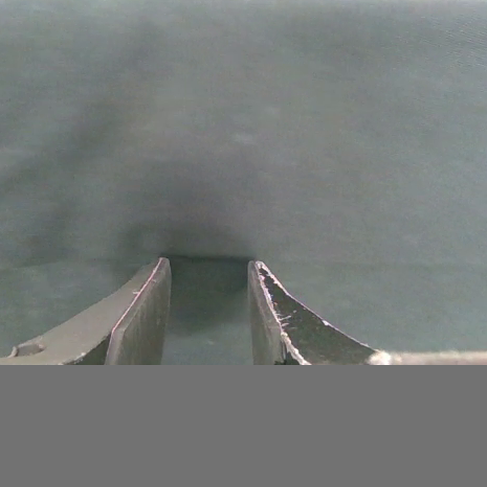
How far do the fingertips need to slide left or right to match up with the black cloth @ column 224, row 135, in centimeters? 0.6 right
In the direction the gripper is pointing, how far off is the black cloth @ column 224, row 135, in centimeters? 3.3
